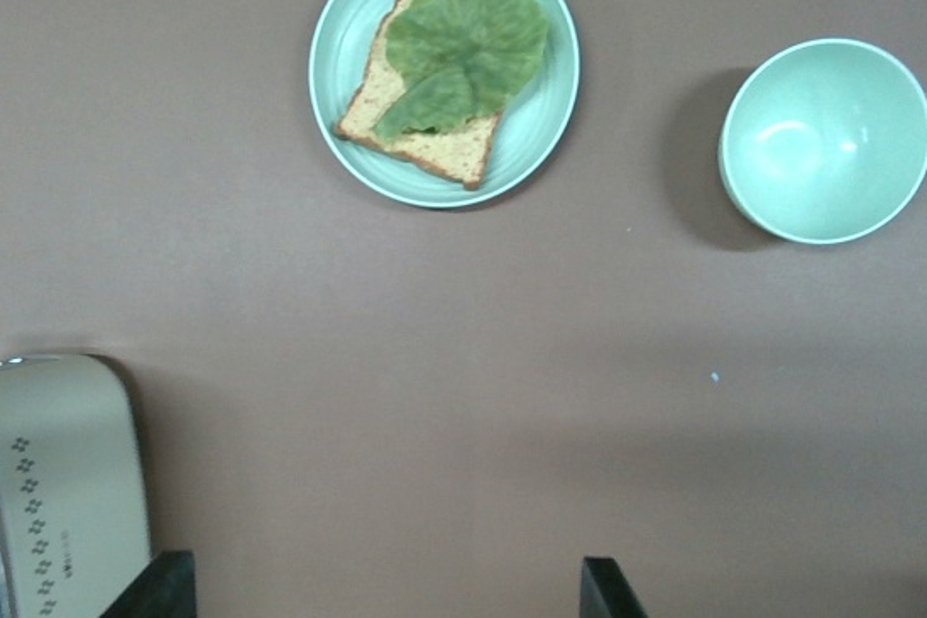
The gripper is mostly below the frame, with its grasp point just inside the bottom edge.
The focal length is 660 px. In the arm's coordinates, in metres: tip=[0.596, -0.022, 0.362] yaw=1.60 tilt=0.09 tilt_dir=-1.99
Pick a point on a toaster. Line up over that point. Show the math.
Toaster: pixel (2, 498)
Spot straight below the gripper: (455, 399)
Error right in the image: about -0.261 m
Error up in the image: about -0.034 m
Image right, in the arm's axes = (cos(yaw), sin(yaw)) = (cos(1.60), sin(1.60)) = (-0.029, 1.000)
Image up, in the arm's axes = (-sin(yaw), cos(yaw)) = (-1.000, -0.029)
Move = error right * image right + error up * image up = -0.261 * (-0.029, 1.000) + (-0.034) * (-1.000, -0.029) = (0.042, -0.260) m
Goal = tip + move = (0.596, -0.022) + (0.042, -0.260) = (0.638, -0.282) m
Length of the move = sqrt(0.042^2 + (-0.260)^2) = 0.263 m
Lined up to begin with (within 0.02 m)? 0.263 >= 0.02, so no
